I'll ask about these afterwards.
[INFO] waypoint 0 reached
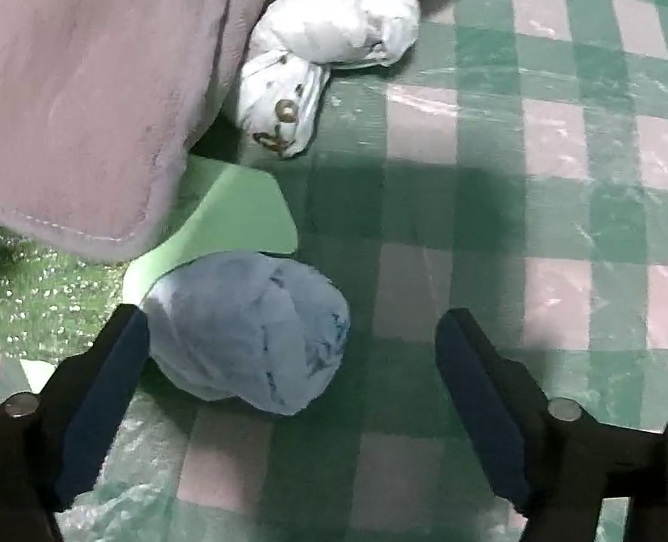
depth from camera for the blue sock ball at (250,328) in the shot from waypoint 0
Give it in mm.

113 millimeters

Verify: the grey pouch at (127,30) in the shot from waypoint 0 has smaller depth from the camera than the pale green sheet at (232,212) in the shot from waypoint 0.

yes

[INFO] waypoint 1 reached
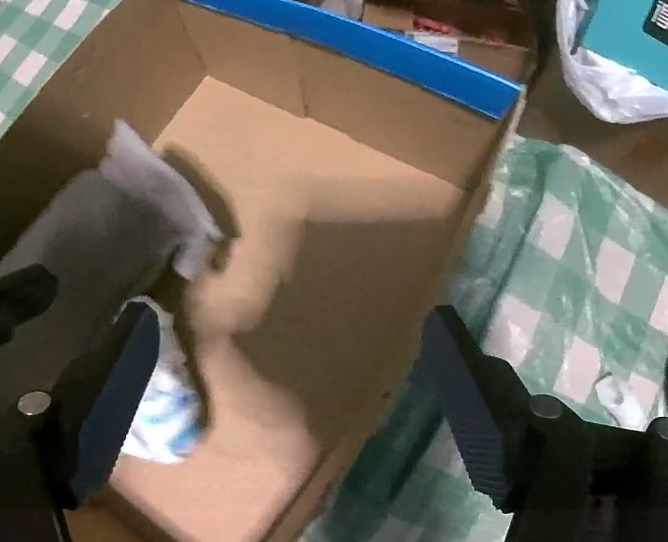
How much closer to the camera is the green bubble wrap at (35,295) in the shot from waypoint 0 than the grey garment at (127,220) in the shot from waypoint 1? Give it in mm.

81 millimeters

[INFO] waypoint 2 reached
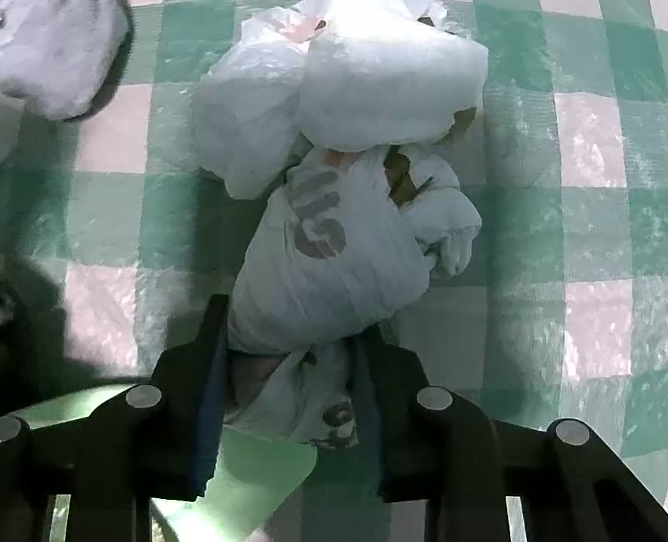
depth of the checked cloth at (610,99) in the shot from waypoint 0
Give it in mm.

175 millimeters

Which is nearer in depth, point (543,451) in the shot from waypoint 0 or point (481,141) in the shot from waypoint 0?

point (543,451) in the shot from waypoint 0

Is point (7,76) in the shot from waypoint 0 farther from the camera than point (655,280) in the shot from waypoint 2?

no

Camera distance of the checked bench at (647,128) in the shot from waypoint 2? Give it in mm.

147 millimeters

